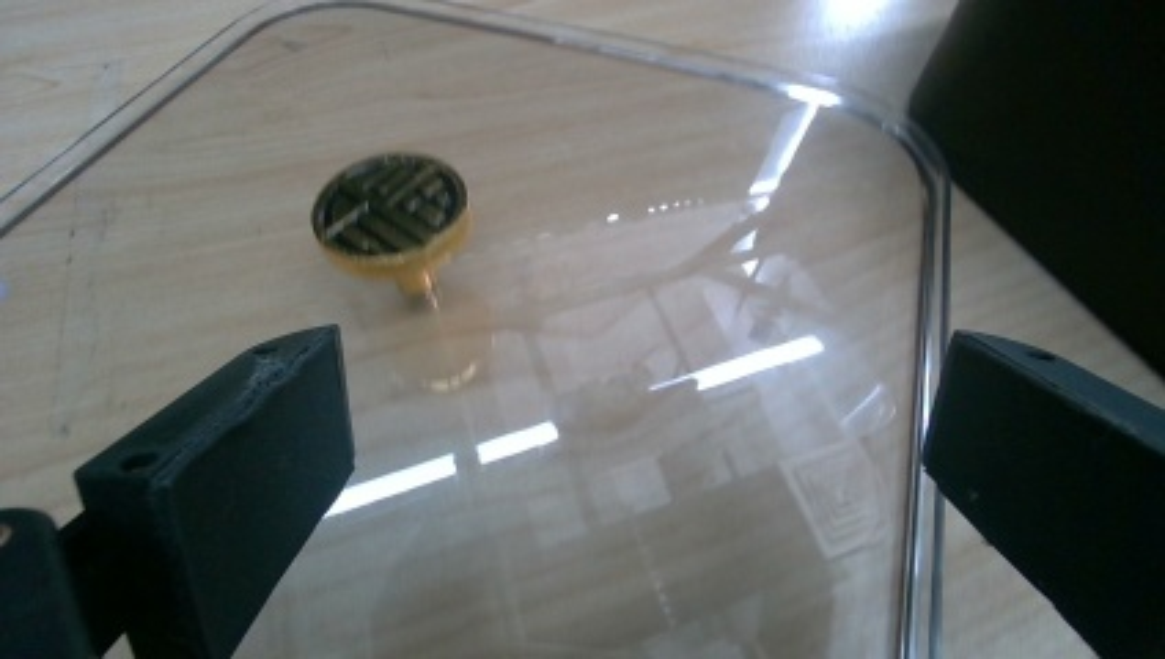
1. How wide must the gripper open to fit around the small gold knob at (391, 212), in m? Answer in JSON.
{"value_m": 0.033}
